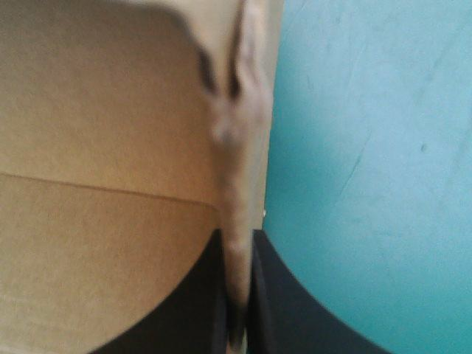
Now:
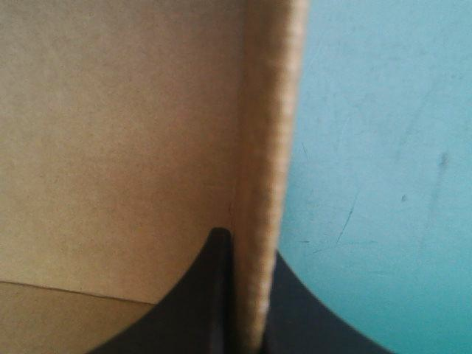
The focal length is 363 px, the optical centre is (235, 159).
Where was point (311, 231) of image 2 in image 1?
[310, 181]
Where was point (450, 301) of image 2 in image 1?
[471, 271]
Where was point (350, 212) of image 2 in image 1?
[357, 162]
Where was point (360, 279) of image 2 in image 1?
[363, 238]
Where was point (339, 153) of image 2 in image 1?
[349, 92]
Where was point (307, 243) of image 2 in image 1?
[305, 193]
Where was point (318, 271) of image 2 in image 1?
[316, 225]
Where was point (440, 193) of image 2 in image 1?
[470, 144]
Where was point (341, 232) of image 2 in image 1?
[344, 184]
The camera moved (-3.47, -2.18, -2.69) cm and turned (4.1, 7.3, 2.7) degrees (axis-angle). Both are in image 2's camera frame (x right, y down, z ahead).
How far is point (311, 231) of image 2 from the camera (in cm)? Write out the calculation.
Match in image 1: (310, 181)
Lens distortion: small
Corrected for the turn = (310, 181) rotated by (-4.1, -7.3, -2.7) degrees = (265, 204)
Shift in x = 265 − 311 = -46 px
Pixels from centre = 265 − 235 = 30 px
Depth = (focal length × move right − pixels from centre × move ahead) / shift = (363 × (-3.47) − 30 × (-2.69)) / (-46) = (-1259.61 − (-80.7)) / (-46) = -1178.91 / (-46) = 25.6 cm
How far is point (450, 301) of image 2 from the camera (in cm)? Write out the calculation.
Match in image 1: (471, 271)
Lens distortion: small
Corrected for the turn = (471, 271) rotated by (-4.1, -7.3, -2.7) degrees = (420, 281)
Shift in x = 420 − 450 = -30 px
Pixels from centre = 420 − 235 = 185 px
Depth = (focal length × move right − pixels from centre × move ahead) / shift = (363 × (-3.47) − 185 × (-2.69)) / (-30) = (-1259.61 − (-497.65)) / (-30) = -761.96 / (-30) = 25.4 cm
